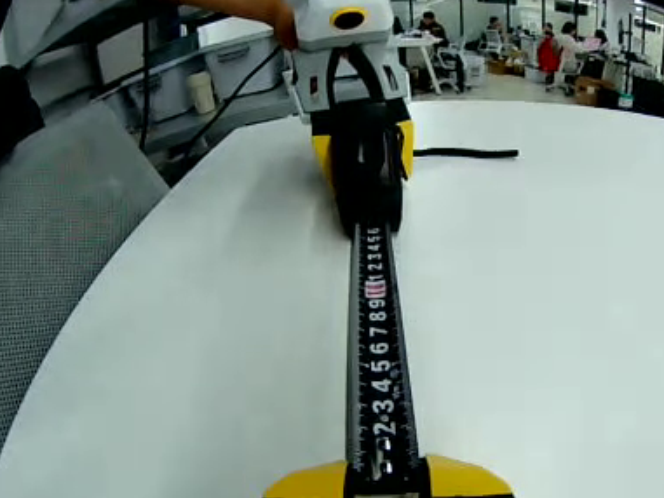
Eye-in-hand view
how far away is the point at (162, 121) from the camera in this shot
[metres] Use a full sentence.
In this image, the depth of the point at (162, 121) is roughly 1.320 m.
camera to the point at (124, 455) distance pls
[metres] Use a full sentence.
The camera is separated from the point at (124, 455) by 0.141 m.
Distance of the point at (614, 227) from the lens? [metres] Use a full sentence.
Looking through the camera, the point at (614, 227) is about 0.224 m away.
Work out how far the point at (518, 91) is from the camera's viewpoint. [metres] Use a full sentence.
As far as I can tell, the point at (518, 91) is 4.053 m from the camera.
Quick one: depth of the point at (598, 375)? [metres] Use a full sentence.
The range from the camera to the point at (598, 375) is 0.130 m.
Give the 3D distance separating the point at (162, 121) and the point at (598, 375). [metres] Use a full sentence.
The distance of the point at (162, 121) from the point at (598, 375) is about 1.556 m.
For this image, determine the depth of the point at (476, 432). [metres] Use a full sentence.
The point at (476, 432) sits 0.126 m from the camera.
How far is the point at (476, 432) away from the point at (614, 227)? [metres] Use a full sentence.
Measured in 3D, the distance from the point at (476, 432) to the point at (614, 227) is 0.210 m.
